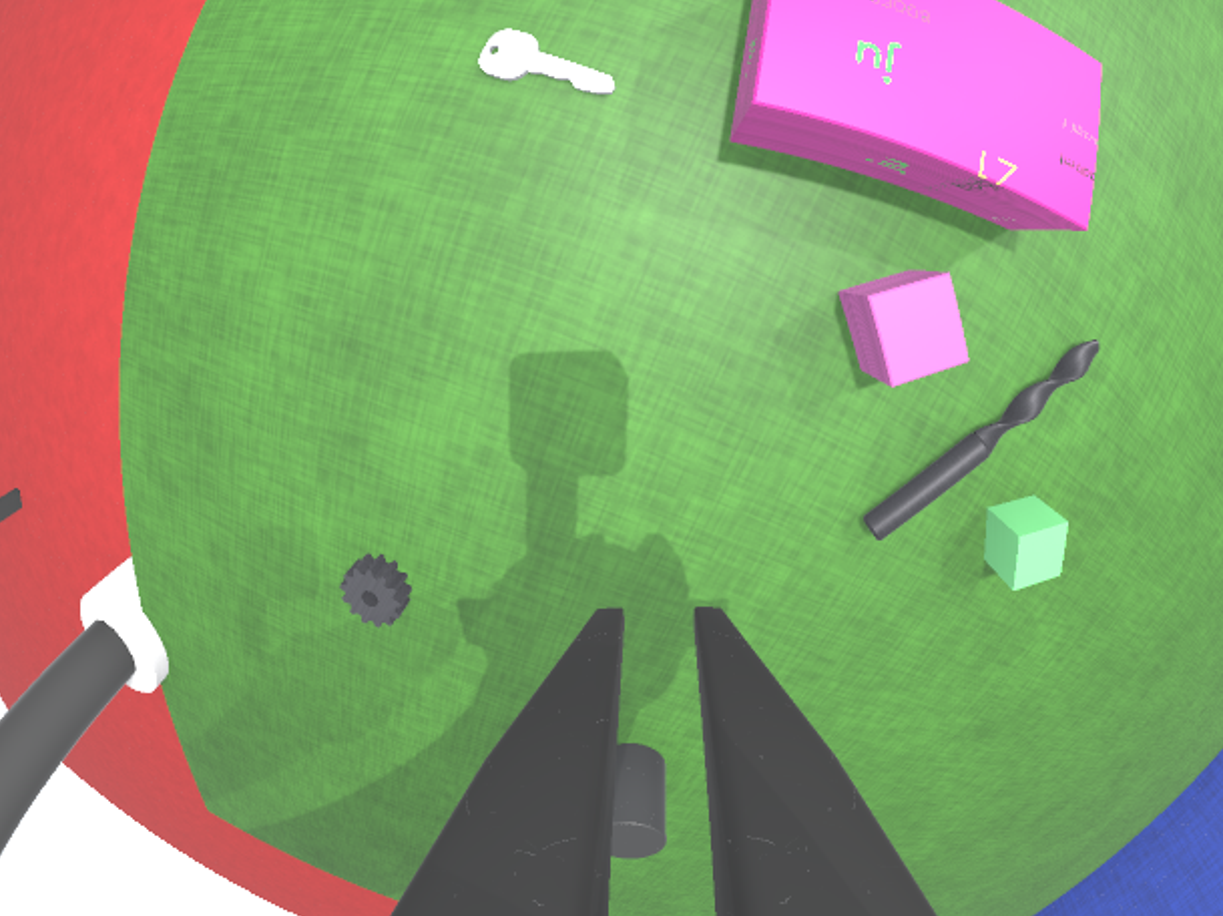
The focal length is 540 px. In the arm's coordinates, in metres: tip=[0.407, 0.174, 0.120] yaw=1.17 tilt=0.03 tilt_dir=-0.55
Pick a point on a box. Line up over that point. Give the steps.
Box: at (924, 93)
Where the gripper would land: (658, 457)
Error right in the image ≈ 0.076 m
Error up in the image ≈ 0.130 m
Image right, in the arm's axes = (cos(yaw), sin(yaw)) = (cos(1.17), sin(1.17)) = (0.390, 0.921)
Image up, in the arm's axes = (-sin(yaw), cos(yaw)) = (-0.921, 0.390)
Move = error right × image right + error up × image up = 0.076 × (0.390, 0.921) + 0.130 × (-0.921, 0.390) = (-0.090, 0.121) m
New position = tip + move = (0.407, 0.174) + (-0.090, 0.121) = (0.317, 0.295) m
Distance to move = √((-0.090)² + 0.121²) = 0.151 m
Lined up before the move (within 0.02 m)? 0.151 ≥ 0.02, so no
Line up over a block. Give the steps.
Block: at (904, 326)
Where the gripper would land: (658, 457)
Error right in the image ≈ 0.080 m
Error up in the image ≈ 0.058 m
Image right, in the arm's axes = (cos(yaw), sin(yaw)) = (cos(1.17), sin(1.17)) = (0.390, 0.921)
Image up, in the arm's axes = (-sin(yaw), cos(yaw)) = (-0.921, 0.390)
Move = error right × image right + error up × image up = 0.080 × (0.390, 0.921) + 0.058 × (-0.921, 0.390) = (-0.022, 0.096) m
New position = tip + move = (0.407, 0.174) + (-0.022, 0.096) = (0.385, 0.270) m
Distance to move = √((-0.022)² + 0.096²) = 0.098 m
Lined up before the move (within 0.02 m)? 0.098 ≥ 0.02, so no
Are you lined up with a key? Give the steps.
Key: at (531, 59)
Where the gripper would land: (658, 457)
Error right in the image ≈ -0.043 m
Error up in the image ≈ 0.155 m
Image right, in the arm's axes = (cos(yaw), sin(yaw)) = (cos(1.17), sin(1.17)) = (0.390, 0.921)
Image up, in the arm's axes = (-sin(yaw), cos(yaw)) = (-0.921, 0.390)
Move = error right × image right + error up × image up = -0.043 × (0.390, 0.921) + 0.155 × (-0.921, 0.390) = (-0.160, 0.021) m
New position = tip + move = (0.407, 0.174) + (-0.160, 0.021) = (0.247, 0.195) m
Distance to move = √((-0.160)² + 0.021²) = 0.161 m
Lined up (within 0.02 m)? 0.161 ≥ 0.02, so no
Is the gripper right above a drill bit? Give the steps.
Drill bit: at (974, 446)
Where the gripper would land: (658, 457)
Error right in the image ≈ 0.128 m
Error up in the image ≈ 0.010 m
Image right, in the arm's axes = (cos(yaw), sin(yaw)) = (cos(1.17), sin(1.17)) = (0.390, 0.921)
Image up, in the arm's axes = (-sin(yaw), cos(yaw)) = (-0.921, 0.390)
Move = error right × image right + error up × image up = 0.128 × (0.390, 0.921) + 0.010 × (-0.921, 0.390) = (0.041, 0.122) m
New position = tip + move = (0.407, 0.174) + (0.041, 0.122) = (0.448, 0.296) m
Distance to move = √(0.041² + 0.122²) = 0.129 m
Lined up (within 0.02 m)? 0.129 ≥ 0.02, so no
